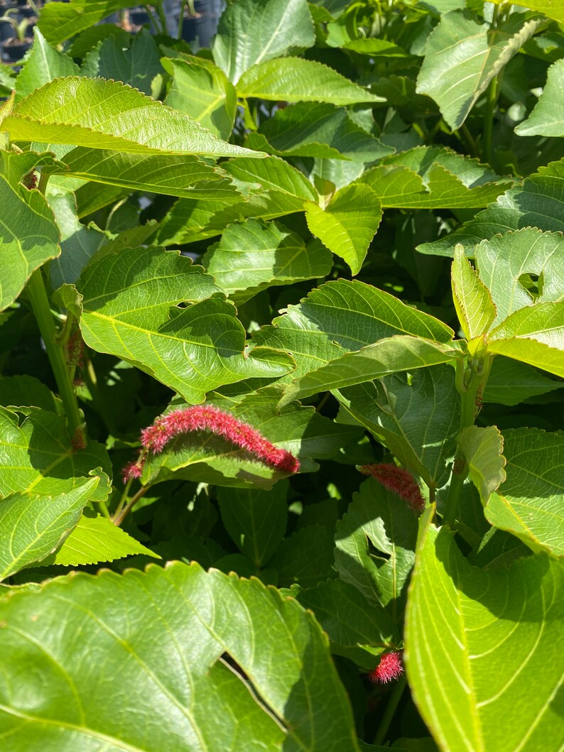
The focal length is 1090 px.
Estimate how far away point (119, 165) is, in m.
0.587
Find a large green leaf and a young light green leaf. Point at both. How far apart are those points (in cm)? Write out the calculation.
Large green leaf: at (243, 462), depth ≈ 60.8 cm
Young light green leaf: at (167, 327), depth ≈ 58.8 cm
Gap across the image ≈ 8.5 cm
Depth gap = 60.8 − 58.8 = 2.0 cm
Total distance = √(gap across the image² + depth gap²) = √(8.5² + 2.0²) = 8.7 cm
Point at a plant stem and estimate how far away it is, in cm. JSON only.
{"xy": [54, 352], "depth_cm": 61.6}
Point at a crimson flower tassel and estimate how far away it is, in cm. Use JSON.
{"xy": [397, 483], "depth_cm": 59.3}
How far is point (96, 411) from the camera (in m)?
0.756
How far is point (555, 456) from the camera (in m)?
0.561
